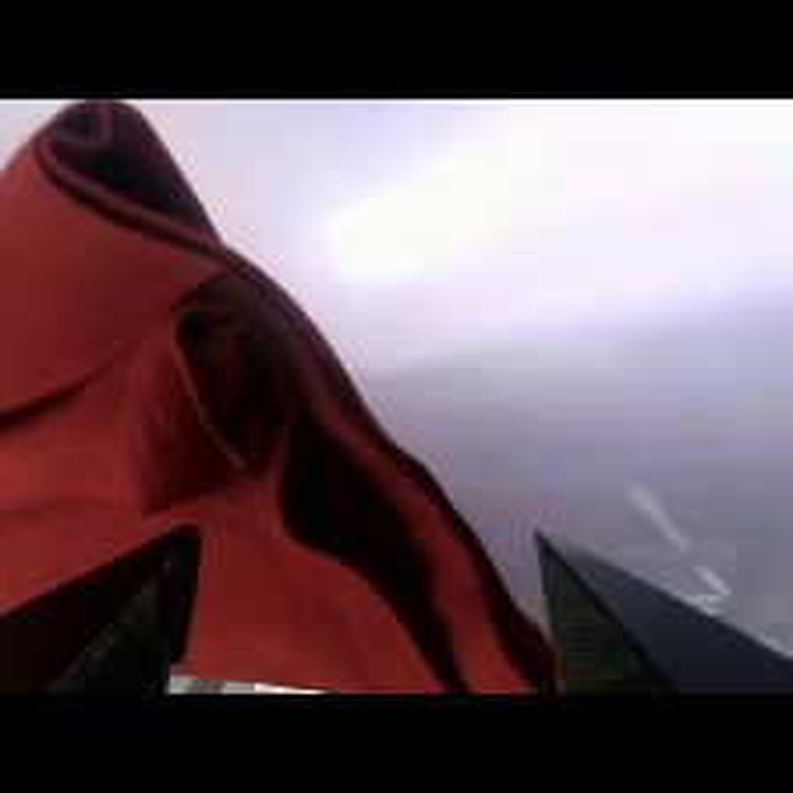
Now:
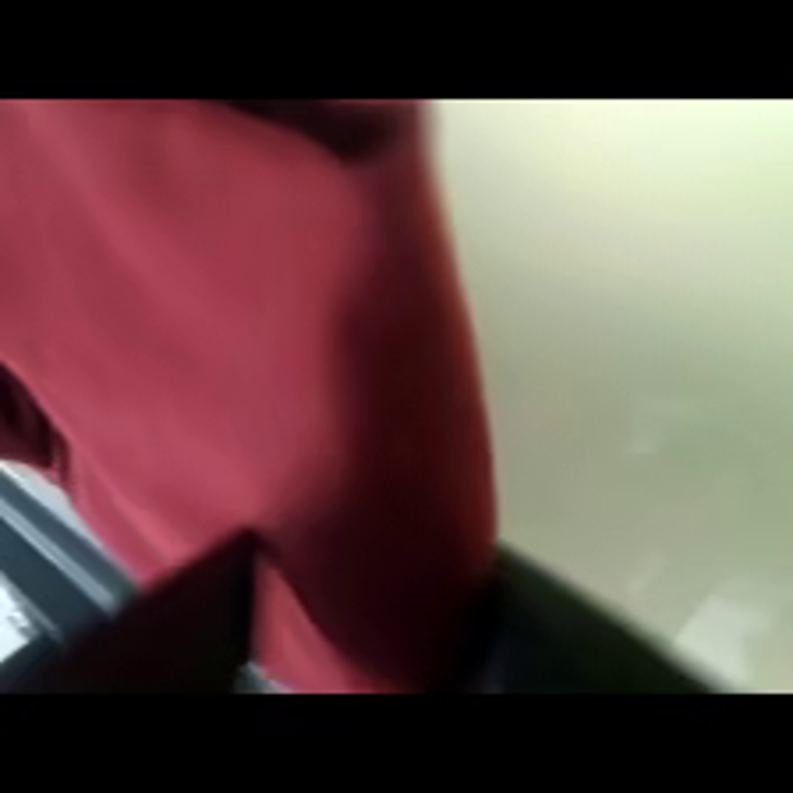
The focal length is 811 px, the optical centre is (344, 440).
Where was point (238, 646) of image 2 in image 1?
on the gripper
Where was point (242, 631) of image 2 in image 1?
on the gripper
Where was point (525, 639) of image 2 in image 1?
on the gripper
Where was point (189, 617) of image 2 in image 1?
on the gripper
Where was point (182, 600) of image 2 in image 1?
on the gripper
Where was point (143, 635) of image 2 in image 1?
on the gripper
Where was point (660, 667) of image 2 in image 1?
on the gripper
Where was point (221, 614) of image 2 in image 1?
on the gripper
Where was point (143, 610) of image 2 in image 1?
on the gripper
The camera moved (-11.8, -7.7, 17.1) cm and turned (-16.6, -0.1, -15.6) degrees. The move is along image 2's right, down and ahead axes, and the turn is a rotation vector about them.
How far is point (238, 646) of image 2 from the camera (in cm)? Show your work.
In image 1: it moves with the camera, so can't triangulate
Estimated depth ≈ 14.5 cm
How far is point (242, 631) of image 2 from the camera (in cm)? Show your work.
In image 1: it moves with the camera, so can't triangulate
Estimated depth ≈ 14.6 cm
